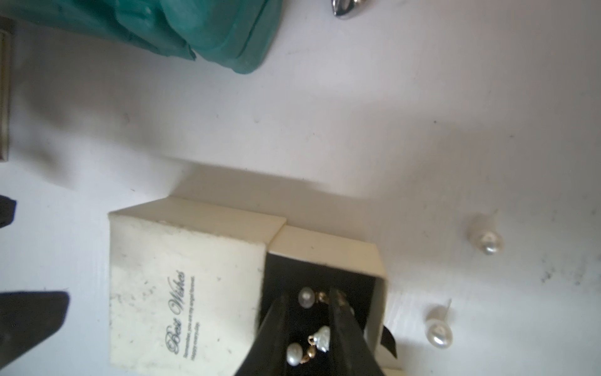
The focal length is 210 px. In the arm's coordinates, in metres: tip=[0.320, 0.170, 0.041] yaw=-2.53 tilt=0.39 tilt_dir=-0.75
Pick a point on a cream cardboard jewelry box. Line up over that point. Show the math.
Cream cardboard jewelry box: pixel (182, 276)
Where the gripper would land: (302, 306)
Error right in the image ≈ -0.054 m
Error up in the image ≈ 0.012 m
Image right, in the arm's axes = (cos(yaw), sin(yaw)) = (cos(-2.53), sin(-2.53)) = (-0.819, -0.574)
Image up, in the arm's axes = (-sin(yaw), cos(yaw)) = (0.574, -0.819)
Move = error right × image right + error up × image up = -0.054 × (-0.819, -0.574) + 0.012 × (0.574, -0.819) = (0.051, 0.021) m
New position = tip + move = (0.320, 0.170) + (0.051, 0.021) = (0.371, 0.191) m
Distance to move = √(0.051² + 0.021²) = 0.055 m
Lined up already (within 0.02 m)? 0.055 ≥ 0.02, so no
